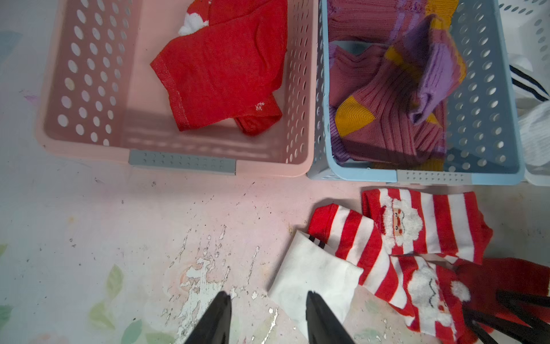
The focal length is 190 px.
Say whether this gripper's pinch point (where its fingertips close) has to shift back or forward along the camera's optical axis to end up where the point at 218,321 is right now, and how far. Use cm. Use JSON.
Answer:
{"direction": "back", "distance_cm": 2.6}

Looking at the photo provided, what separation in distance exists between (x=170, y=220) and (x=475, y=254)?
35.8 centimetres

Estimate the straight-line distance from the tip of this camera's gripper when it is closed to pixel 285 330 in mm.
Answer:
169

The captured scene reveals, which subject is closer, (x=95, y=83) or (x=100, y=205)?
(x=95, y=83)

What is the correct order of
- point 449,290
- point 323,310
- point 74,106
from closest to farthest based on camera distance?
point 323,310
point 74,106
point 449,290

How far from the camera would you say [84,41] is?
171 mm

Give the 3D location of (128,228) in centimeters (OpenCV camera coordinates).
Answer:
(-15.6, 4.6, 21.4)

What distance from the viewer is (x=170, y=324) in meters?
0.207

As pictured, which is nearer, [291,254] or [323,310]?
[323,310]

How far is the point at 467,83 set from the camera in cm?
23.8

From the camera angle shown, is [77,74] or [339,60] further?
[339,60]

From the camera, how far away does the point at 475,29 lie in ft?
0.764

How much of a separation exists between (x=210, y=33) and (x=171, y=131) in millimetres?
108

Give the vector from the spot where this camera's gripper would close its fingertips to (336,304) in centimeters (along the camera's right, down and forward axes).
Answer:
(7.2, 7.1, 11.2)

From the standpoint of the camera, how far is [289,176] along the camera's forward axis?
6.27 inches

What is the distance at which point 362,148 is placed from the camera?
23.8cm

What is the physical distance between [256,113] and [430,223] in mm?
262

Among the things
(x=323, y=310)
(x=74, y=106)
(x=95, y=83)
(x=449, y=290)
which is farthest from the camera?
(x=449, y=290)

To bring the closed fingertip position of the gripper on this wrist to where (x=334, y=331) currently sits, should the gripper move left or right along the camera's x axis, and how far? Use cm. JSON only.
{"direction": "right", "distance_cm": 2.2}

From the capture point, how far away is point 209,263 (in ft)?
0.723

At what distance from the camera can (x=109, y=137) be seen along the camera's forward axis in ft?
0.672

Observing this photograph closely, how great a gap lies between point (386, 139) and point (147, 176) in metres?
0.279

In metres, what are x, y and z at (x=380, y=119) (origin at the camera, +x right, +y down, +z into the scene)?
(0.133, -0.071, 0.229)

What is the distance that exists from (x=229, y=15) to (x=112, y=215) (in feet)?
0.783

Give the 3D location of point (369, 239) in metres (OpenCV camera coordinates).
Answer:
(0.116, 0.061, 0.224)

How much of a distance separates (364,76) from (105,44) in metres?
0.285

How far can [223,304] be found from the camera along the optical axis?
3.09 inches
